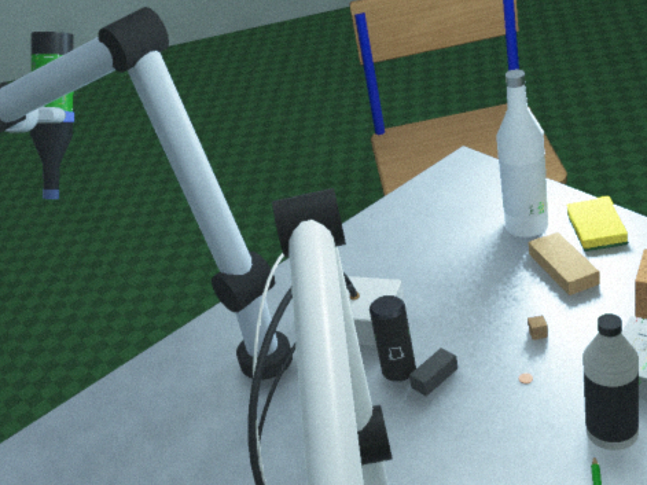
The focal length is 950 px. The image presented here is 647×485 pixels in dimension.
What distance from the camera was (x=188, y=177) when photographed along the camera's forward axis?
135.4 centimetres

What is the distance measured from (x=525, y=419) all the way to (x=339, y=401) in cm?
56.5

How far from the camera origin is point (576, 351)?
57.19 inches

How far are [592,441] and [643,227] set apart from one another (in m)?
0.489

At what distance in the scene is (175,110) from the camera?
1319mm

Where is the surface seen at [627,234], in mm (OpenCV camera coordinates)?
(502, -14, 1614)

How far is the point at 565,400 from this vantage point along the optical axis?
137.9 centimetres

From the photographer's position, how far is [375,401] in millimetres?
1440

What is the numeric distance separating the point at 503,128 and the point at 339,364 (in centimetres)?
80.3

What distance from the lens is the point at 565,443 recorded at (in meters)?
1.320

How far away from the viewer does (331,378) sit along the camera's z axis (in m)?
0.892

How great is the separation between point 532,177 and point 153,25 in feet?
2.300

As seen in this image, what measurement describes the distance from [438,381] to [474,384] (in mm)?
52

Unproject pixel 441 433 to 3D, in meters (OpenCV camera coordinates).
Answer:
(0.166, 0.270, 1.369)

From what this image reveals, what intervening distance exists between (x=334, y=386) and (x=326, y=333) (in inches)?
2.43

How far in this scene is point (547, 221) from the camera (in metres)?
1.694

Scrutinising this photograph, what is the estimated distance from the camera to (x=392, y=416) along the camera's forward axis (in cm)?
141.0

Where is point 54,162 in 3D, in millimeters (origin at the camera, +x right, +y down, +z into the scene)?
(-491, -145, 1702)
